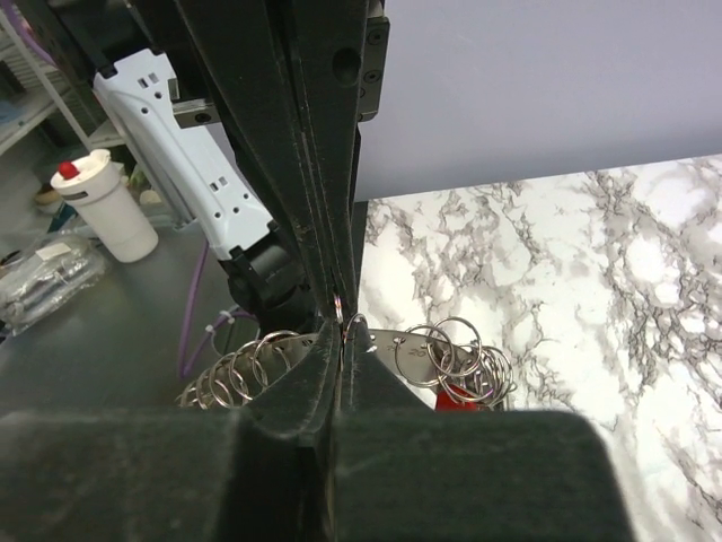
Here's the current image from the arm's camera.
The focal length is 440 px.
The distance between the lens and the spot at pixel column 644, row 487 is 0.356 m.
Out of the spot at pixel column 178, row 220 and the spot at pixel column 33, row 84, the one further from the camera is the spot at pixel column 33, row 84.
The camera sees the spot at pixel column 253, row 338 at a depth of 0.561 m.
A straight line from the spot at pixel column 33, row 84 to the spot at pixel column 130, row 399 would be 2.671 m long.
